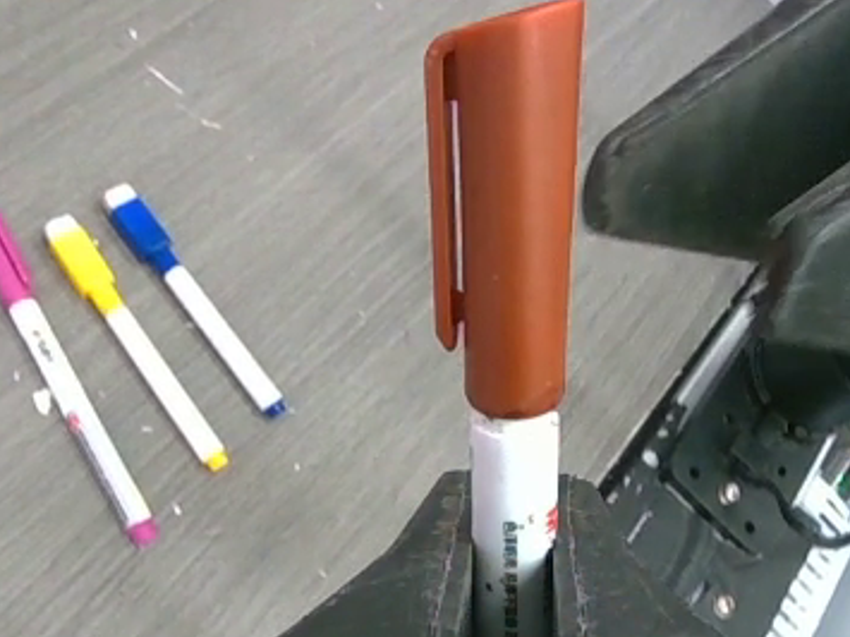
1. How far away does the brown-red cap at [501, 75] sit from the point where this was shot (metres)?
0.086 metres, roughly.
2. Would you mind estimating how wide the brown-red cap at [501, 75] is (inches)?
About 0.6 inches across.
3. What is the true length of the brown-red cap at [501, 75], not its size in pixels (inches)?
I'd guess 1.6 inches.
